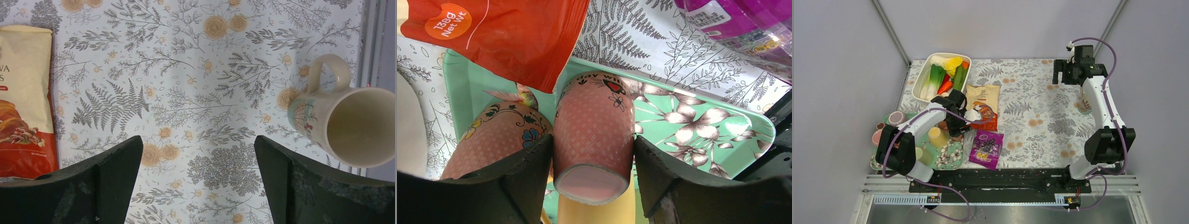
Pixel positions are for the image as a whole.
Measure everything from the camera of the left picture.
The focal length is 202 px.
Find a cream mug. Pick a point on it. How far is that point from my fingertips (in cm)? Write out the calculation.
Where the fingertips would meet: at (198, 139), depth ≈ 14.9 cm
Cream mug: at (347, 124), depth ≈ 30.4 cm
Forward = object depth - fingertip depth = 30.4 - 14.9 = 15.5 cm
Right of the fingertips ≈ 22.6 cm
Down from the fingertips ≈ -0.4 cm
Straight-line distance = √(forward² + right² + down²) = √(15.5² + 22.6² + (-0.4)²) = 27.4 cm
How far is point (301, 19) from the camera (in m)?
0.339
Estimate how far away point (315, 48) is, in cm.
34.4
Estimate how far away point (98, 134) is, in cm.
39.0
